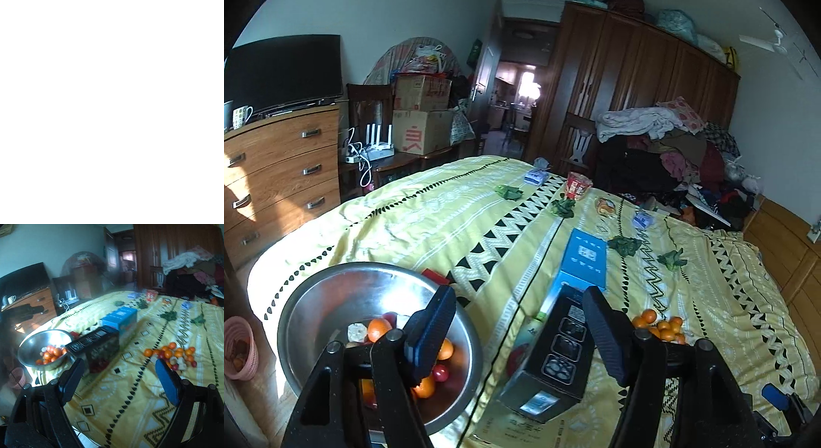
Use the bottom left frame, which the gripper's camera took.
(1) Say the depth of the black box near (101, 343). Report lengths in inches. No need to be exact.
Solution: 13 inches
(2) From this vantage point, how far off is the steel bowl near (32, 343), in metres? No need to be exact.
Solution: 0.43 metres
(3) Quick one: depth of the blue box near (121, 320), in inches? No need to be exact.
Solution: 15 inches
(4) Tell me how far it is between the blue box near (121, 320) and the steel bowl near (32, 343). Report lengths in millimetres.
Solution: 460 millimetres
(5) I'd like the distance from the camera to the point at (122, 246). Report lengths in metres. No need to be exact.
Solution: 2.78 metres
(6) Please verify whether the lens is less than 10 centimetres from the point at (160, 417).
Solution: No
